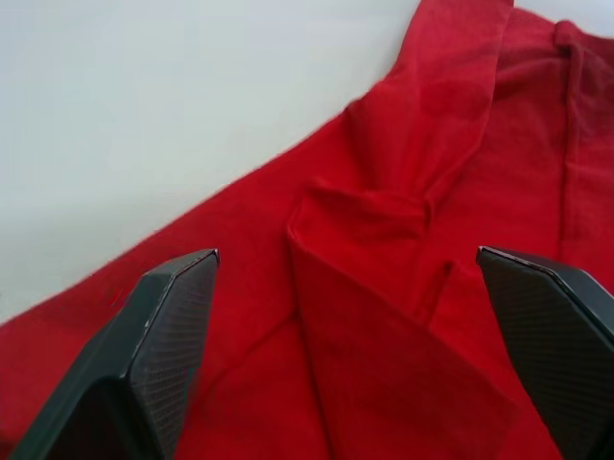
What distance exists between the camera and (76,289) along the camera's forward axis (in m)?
0.136

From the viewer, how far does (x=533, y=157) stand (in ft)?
0.712

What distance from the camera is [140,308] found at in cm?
6.6

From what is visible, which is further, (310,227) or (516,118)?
(516,118)

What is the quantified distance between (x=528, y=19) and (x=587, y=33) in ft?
0.153

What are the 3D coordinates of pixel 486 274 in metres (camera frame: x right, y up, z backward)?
(0.046, -0.012, -0.097)

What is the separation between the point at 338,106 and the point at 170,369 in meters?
0.169

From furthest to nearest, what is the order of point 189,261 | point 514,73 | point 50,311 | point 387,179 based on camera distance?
point 514,73, point 387,179, point 50,311, point 189,261

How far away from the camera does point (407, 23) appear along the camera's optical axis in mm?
276

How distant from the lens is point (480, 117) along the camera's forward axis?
21.6cm

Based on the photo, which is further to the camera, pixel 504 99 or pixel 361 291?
pixel 504 99

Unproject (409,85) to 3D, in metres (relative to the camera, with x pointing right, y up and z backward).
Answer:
(0.059, 0.082, -0.216)

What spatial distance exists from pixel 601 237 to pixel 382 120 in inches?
4.96

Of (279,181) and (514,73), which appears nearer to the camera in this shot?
(279,181)

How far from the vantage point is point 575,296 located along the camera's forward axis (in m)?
0.065

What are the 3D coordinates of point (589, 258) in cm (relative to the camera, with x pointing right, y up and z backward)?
(13.9, -1.5, -18.2)

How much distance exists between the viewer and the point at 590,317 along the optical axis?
62 millimetres

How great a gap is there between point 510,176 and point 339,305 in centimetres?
13.4

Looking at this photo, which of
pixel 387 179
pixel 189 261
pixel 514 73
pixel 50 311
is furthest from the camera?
pixel 514 73

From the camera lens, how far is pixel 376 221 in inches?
6.64

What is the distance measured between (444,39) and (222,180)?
0.649 feet

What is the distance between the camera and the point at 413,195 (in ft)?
0.586

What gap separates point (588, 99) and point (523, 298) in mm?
237
